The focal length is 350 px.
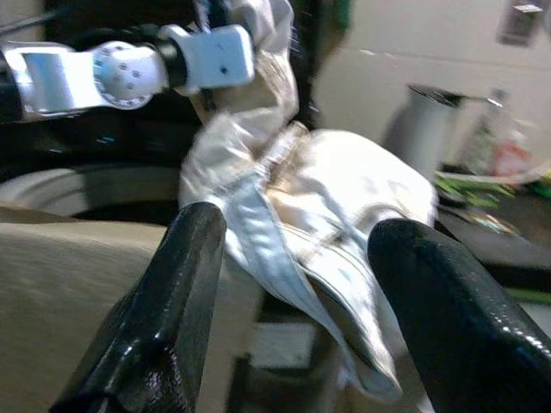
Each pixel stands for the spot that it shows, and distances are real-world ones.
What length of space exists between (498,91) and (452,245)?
111.6 cm

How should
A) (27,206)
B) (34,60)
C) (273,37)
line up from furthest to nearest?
1. (27,206)
2. (273,37)
3. (34,60)

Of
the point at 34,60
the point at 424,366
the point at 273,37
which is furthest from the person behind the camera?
the point at 273,37

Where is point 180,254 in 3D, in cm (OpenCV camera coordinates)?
(-2.0, 1.1, 7.3)

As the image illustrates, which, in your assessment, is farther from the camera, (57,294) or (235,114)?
(235,114)

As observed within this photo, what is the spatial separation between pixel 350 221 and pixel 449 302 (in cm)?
24.0

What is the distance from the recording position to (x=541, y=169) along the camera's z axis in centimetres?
89.5

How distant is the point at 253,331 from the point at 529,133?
3.492 feet

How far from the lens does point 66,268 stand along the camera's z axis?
0.290 meters

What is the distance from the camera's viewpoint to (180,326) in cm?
5.9

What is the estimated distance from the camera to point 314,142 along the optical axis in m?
0.421

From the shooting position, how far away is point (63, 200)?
657 mm

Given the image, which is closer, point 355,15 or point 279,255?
point 279,255

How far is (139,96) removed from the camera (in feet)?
1.071

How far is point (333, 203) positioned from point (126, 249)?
0.184 metres

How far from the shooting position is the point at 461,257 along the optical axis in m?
0.071

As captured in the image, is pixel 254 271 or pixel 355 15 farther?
pixel 355 15

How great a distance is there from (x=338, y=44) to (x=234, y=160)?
71.5 cm

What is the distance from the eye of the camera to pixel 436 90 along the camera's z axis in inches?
34.81

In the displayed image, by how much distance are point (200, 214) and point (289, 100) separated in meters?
0.375

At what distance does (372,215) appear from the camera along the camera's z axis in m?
0.317

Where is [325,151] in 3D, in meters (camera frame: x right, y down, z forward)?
(0.058, -0.057, 0.400)

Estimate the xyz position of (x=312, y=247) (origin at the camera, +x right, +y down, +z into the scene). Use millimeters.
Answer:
(32, 38, 287)
